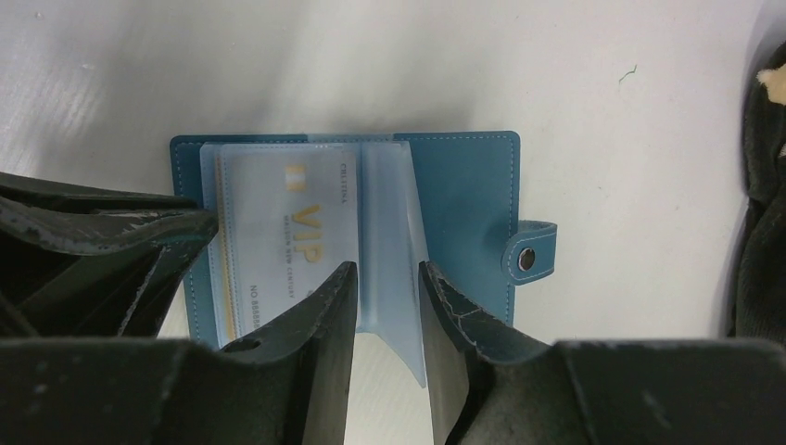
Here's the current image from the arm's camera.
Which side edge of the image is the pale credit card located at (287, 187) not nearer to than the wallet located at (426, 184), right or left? right
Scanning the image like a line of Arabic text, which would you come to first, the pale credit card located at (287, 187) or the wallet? the wallet
